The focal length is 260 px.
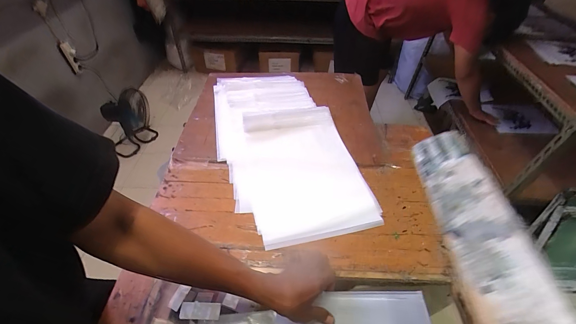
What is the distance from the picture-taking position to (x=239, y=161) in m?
0.688

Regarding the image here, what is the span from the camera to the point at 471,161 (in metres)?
0.181

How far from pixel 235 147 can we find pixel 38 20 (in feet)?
4.414

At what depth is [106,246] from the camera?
1.087 feet

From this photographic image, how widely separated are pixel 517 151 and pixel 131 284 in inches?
68.19

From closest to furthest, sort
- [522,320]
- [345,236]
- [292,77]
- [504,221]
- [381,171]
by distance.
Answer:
[522,320]
[504,221]
[345,236]
[381,171]
[292,77]

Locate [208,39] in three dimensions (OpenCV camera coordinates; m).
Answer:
(-0.587, -0.907, 1.939)

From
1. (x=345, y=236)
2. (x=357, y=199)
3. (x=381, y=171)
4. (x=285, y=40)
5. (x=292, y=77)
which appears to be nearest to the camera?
(x=345, y=236)

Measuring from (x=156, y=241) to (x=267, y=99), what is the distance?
0.594 metres

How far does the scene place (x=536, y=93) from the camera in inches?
39.96

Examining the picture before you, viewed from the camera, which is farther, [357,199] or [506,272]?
[357,199]

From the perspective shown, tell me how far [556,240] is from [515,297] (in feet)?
4.640

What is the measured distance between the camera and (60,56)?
1.419 m

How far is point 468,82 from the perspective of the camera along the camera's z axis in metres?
1.321

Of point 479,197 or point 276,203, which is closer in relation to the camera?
point 479,197

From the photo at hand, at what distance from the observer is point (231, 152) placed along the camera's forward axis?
697 millimetres

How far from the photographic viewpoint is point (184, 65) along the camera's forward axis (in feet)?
6.766

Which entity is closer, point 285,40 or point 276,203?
point 276,203

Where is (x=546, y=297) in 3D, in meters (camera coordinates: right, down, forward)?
(0.122, 0.064, 0.123)

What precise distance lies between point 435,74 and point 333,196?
1900 mm

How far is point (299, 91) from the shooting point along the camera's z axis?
0.883 meters

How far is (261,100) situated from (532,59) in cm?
128.4

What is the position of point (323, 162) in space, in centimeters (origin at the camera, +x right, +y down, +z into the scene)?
(9.3, 0.2, 68.7)
